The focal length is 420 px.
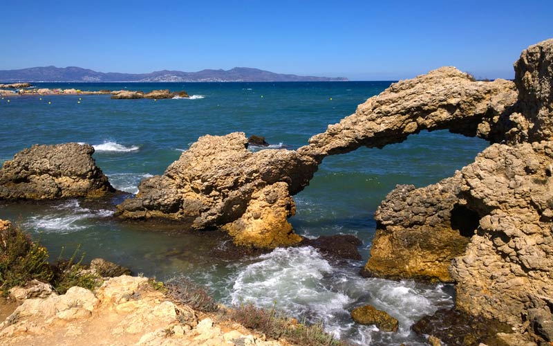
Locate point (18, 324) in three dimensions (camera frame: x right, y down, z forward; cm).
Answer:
(-396, 233, 650)

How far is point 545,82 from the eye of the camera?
29.5 feet

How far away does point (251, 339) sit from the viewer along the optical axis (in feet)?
20.9

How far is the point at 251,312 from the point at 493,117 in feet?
29.1

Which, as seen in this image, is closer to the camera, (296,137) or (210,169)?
(210,169)

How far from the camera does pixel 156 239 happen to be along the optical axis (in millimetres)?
15570

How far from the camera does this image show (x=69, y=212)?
18.2 m

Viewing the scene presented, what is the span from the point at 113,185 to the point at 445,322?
18319 mm

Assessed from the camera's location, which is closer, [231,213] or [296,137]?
[231,213]

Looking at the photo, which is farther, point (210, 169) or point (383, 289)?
point (210, 169)

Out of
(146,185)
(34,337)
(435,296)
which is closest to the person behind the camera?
(34,337)

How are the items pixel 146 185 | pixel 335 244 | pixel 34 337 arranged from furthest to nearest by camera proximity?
pixel 146 185 → pixel 335 244 → pixel 34 337

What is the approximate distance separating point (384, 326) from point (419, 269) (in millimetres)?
2853

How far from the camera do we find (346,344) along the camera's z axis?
830cm

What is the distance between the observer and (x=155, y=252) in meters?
14.5

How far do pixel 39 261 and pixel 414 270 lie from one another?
374 inches

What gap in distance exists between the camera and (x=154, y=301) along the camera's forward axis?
7.39 meters

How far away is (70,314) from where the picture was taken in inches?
269

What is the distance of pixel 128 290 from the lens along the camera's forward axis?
25.2ft

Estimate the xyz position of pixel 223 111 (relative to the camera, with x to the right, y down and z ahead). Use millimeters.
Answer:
(-8115, -9494, 65062)

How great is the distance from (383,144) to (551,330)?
7151 mm

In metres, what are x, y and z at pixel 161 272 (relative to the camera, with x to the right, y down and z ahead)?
(-3.57, 3.08, 13.15)

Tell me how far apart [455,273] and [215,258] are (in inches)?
293
